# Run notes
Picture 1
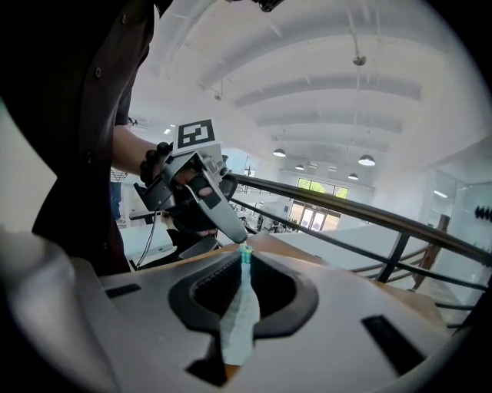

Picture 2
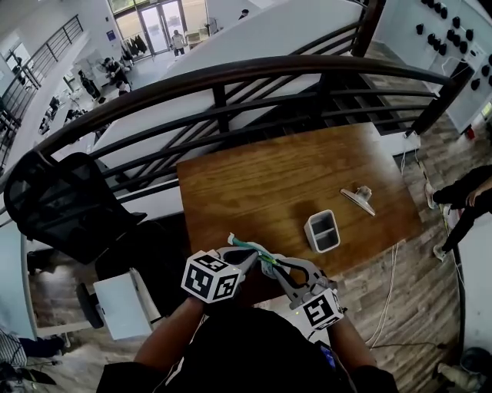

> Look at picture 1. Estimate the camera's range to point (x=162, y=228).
about 28.4 inches
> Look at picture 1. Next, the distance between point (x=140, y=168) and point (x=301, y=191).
about 27.4 inches
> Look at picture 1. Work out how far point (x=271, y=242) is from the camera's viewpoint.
about 20.7 inches
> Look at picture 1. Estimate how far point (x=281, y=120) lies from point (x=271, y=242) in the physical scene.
about 193.0 inches
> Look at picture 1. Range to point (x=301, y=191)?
about 24.9 inches
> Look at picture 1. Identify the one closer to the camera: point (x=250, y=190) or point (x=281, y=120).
point (x=281, y=120)
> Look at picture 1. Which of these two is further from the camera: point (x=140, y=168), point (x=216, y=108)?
point (x=216, y=108)
